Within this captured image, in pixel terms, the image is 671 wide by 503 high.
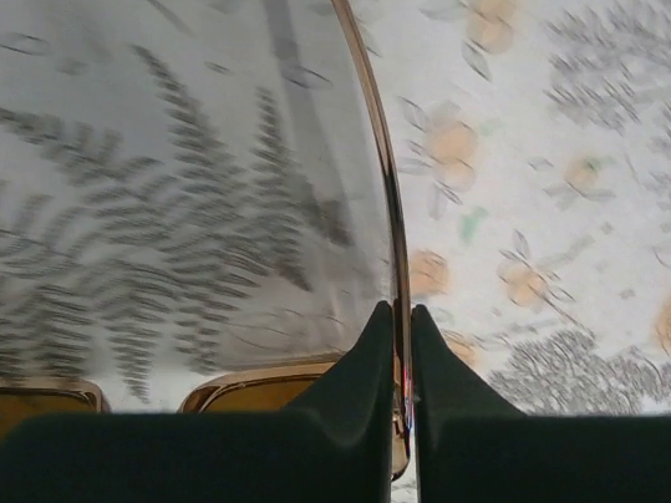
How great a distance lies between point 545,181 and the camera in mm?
150

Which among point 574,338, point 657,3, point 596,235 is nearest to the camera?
point 657,3

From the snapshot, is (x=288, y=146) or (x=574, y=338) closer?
(x=288, y=146)

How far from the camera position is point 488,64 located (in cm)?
13.1

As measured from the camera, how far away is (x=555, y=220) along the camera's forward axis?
6.19 inches

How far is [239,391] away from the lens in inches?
7.16

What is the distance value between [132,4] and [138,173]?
0.04 metres

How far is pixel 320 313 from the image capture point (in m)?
0.17

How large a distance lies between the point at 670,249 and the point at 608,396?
0.233 ft

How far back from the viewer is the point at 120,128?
0.13m

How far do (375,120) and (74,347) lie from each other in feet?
0.36

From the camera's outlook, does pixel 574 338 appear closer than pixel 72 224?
No

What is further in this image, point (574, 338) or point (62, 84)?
point (574, 338)

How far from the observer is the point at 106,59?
0.413 ft

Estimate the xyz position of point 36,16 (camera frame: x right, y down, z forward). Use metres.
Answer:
(-0.062, -0.049, 0.121)

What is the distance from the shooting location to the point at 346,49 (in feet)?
0.42

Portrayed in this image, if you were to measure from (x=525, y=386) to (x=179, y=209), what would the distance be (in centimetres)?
13.8

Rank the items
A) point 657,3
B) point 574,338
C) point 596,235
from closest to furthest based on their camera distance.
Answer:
1. point 657,3
2. point 596,235
3. point 574,338

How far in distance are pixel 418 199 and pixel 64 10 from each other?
9.3 centimetres

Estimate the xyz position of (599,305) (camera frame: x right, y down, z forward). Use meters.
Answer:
(0.093, 0.019, 0.178)

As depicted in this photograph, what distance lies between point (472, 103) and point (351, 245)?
0.05 m

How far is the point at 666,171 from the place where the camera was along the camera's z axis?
0.494ft

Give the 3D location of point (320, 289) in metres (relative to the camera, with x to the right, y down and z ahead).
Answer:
(-0.004, 0.011, 0.164)
